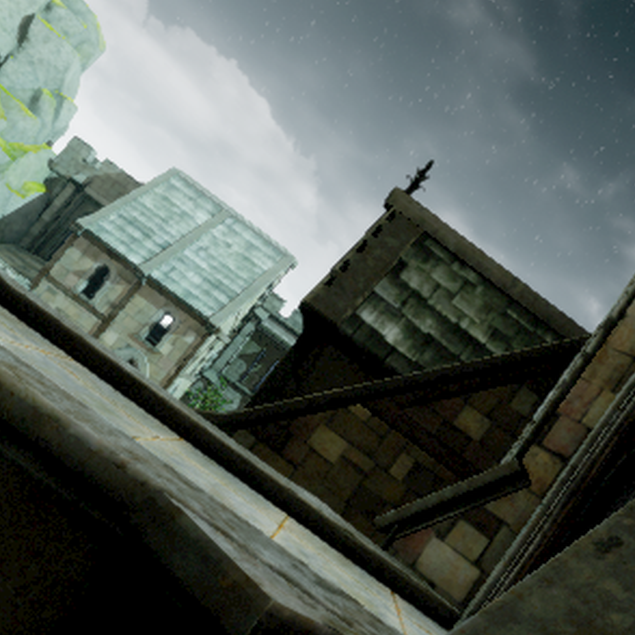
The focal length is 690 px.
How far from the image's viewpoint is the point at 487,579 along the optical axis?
6521mm

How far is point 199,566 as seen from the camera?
3143 mm

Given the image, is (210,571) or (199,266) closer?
(210,571)

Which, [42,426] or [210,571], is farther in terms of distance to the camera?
[42,426]

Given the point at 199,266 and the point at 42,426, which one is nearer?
the point at 42,426

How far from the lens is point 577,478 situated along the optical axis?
618cm

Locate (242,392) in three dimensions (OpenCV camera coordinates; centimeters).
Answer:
(-406, 449, 4067)

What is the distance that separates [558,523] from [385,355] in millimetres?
6283

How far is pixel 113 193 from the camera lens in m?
43.2

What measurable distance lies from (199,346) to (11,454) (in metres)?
33.1

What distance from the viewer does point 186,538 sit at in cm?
325

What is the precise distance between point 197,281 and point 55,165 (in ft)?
39.8

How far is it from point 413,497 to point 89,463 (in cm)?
837

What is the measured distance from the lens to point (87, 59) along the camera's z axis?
4503 cm

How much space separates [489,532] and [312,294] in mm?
6191

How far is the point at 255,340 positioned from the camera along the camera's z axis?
41.3 metres

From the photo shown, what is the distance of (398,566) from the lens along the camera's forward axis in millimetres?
6760

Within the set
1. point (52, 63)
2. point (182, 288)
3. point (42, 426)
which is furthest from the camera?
point (52, 63)

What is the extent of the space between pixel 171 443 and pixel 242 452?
0.92 meters

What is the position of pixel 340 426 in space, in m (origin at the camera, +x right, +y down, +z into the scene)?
(0.42, 1.84, 11.37)

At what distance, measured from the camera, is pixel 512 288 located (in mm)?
13461

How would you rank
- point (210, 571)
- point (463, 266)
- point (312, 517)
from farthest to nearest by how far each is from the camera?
point (463, 266) → point (312, 517) → point (210, 571)

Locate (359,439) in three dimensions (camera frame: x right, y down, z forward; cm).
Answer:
(73, 206, 1132)
